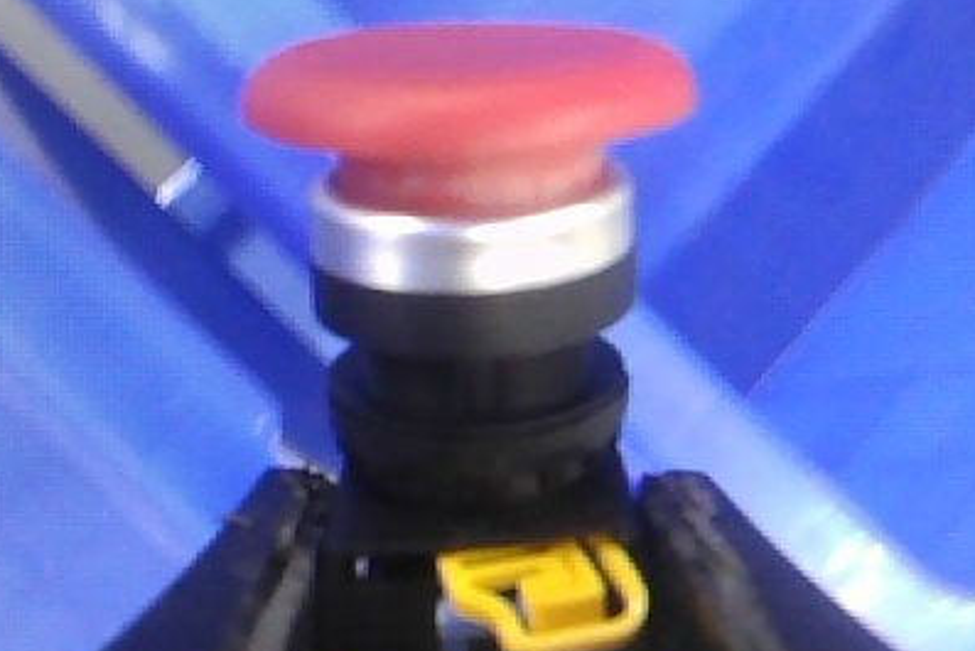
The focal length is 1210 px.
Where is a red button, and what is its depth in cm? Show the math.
Position in the image: (453, 119)
Opposite edges: (246, 120), (681, 120)
Apparent span = 681 − 246 = 435 px
Physical span ≈ 3.7 cm
Distance from the camera = focal length × physical span / apparent span = 1210 × 3.7 / 435 = 10.3 cm
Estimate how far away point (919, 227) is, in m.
0.373
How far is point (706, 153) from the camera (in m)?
0.379
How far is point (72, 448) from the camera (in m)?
0.306
